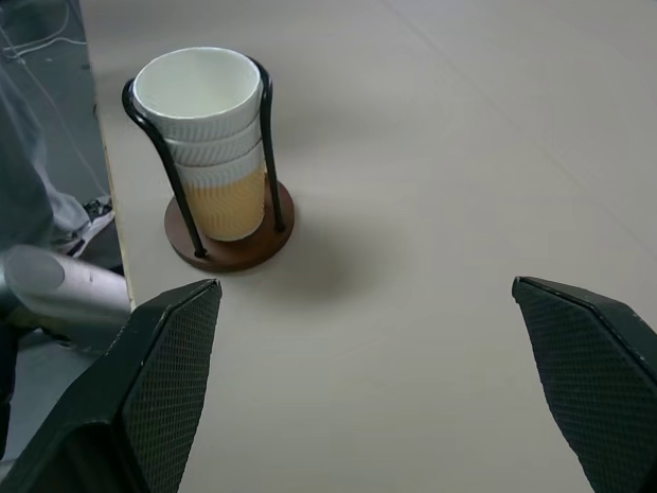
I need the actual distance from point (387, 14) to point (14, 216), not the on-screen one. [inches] 32.1 inches.
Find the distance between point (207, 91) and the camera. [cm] 26.3 centimeters.
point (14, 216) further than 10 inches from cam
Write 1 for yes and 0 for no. 1
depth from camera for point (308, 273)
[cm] 31.8 centimeters.
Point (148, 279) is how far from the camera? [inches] 12.2 inches.
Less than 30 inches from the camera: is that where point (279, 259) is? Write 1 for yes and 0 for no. 1
